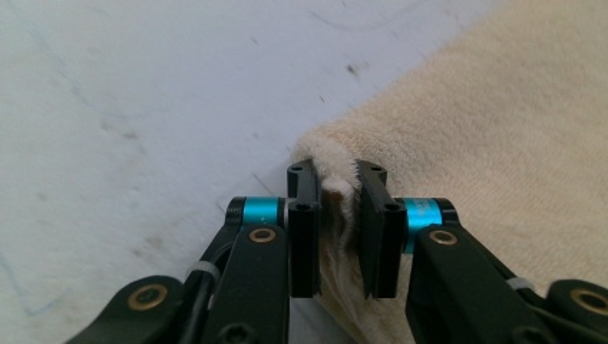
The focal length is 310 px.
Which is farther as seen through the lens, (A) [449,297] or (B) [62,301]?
(B) [62,301]

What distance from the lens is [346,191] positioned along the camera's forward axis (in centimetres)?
9.4

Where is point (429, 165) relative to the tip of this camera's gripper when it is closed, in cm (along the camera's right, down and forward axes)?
(4.1, -1.0, 1.2)

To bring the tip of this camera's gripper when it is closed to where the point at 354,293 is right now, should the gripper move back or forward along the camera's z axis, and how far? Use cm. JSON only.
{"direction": "back", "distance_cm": 2.4}

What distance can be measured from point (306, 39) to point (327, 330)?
0.495 ft

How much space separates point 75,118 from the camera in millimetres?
146

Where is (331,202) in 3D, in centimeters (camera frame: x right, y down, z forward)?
(0.8, 0.9, 9.4)

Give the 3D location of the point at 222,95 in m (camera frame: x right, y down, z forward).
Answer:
(-0.041, -0.039, 0.156)

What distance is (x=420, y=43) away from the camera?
18.1 cm

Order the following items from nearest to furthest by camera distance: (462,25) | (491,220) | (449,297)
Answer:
1. (449,297)
2. (491,220)
3. (462,25)

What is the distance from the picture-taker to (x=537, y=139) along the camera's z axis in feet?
0.470

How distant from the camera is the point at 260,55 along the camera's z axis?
171mm

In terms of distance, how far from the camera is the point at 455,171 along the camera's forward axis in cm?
12.7

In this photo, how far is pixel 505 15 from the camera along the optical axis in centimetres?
19.1

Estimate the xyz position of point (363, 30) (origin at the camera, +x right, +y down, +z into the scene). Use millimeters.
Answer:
(35, -84, 185)

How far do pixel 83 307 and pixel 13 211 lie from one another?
53 mm

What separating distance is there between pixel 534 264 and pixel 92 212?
0.160m

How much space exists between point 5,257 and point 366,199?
132 millimetres

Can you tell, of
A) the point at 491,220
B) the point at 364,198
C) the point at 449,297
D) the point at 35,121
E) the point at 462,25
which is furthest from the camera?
the point at 462,25

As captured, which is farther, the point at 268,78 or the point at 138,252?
the point at 268,78

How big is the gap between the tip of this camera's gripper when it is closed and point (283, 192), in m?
0.022

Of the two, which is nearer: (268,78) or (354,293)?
(354,293)

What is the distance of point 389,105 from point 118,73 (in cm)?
13.8

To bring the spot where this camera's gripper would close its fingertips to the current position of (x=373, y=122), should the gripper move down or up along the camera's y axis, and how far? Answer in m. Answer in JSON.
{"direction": "up", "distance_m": 0.029}

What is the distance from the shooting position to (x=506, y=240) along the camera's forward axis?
10.3cm

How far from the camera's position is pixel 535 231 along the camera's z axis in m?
0.106

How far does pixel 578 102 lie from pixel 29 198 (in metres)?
0.262
